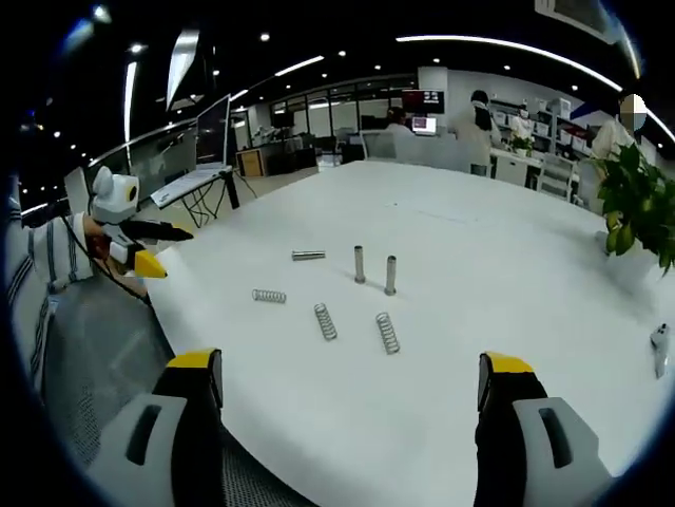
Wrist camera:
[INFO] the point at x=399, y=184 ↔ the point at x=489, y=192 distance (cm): 35.3
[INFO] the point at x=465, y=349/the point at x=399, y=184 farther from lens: point at x=399, y=184
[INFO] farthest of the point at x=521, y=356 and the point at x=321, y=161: point at x=321, y=161
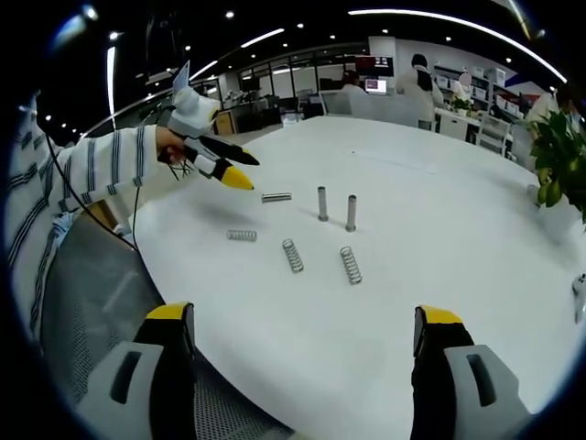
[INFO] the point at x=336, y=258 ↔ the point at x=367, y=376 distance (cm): 16.0
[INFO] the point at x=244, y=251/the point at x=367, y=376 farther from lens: point at x=244, y=251
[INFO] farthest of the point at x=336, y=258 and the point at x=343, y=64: point at x=343, y=64
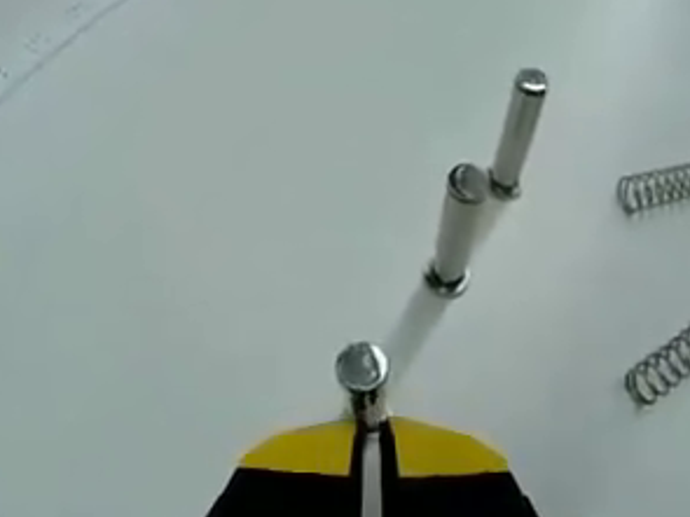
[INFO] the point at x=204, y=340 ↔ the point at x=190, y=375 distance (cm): 1.4
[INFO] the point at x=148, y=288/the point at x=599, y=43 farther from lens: point at x=599, y=43
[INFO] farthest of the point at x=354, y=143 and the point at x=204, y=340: point at x=354, y=143
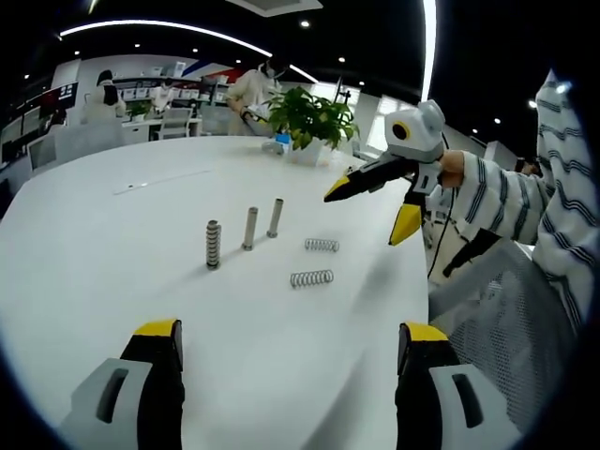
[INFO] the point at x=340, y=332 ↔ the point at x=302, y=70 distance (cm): 642.6
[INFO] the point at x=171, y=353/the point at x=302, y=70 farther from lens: point at x=302, y=70
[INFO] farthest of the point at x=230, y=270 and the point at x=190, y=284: point at x=230, y=270
